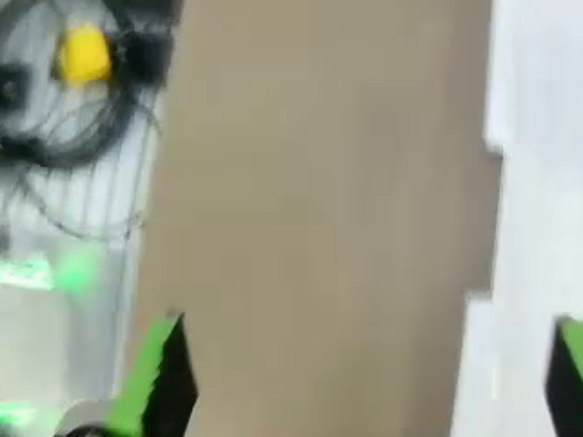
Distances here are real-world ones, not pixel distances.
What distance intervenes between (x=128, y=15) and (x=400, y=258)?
1.424ft

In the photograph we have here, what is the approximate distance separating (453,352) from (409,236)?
0.086 metres

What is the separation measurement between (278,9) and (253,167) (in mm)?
127

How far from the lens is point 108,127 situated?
2.287 ft

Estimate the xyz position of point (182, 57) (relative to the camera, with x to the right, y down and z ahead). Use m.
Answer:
(-0.090, -0.130, 0.519)

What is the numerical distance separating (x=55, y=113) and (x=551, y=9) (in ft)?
1.780

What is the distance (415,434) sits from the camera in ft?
1.423

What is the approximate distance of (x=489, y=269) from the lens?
1.423 feet

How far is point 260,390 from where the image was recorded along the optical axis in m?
0.469

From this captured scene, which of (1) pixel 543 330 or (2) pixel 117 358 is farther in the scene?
(2) pixel 117 358

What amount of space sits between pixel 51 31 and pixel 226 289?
438 millimetres

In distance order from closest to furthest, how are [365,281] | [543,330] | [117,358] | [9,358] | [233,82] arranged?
[543,330] < [365,281] < [233,82] < [9,358] < [117,358]

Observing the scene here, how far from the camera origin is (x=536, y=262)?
42.2 cm

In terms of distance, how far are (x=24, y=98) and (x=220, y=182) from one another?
36.8cm

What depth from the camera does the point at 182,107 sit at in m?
0.515

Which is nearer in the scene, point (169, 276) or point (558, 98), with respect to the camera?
point (558, 98)

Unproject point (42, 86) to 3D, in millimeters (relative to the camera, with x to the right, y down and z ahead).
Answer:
(-295, -150, 729)

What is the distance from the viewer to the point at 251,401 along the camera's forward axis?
0.470 meters

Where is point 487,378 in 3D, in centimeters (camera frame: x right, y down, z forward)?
(12.6, 10.6, 41.0)

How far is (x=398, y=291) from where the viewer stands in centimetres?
45.0

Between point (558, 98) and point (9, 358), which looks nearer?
point (558, 98)

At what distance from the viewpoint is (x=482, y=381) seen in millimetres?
405

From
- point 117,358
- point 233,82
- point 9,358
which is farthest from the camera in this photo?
point 117,358
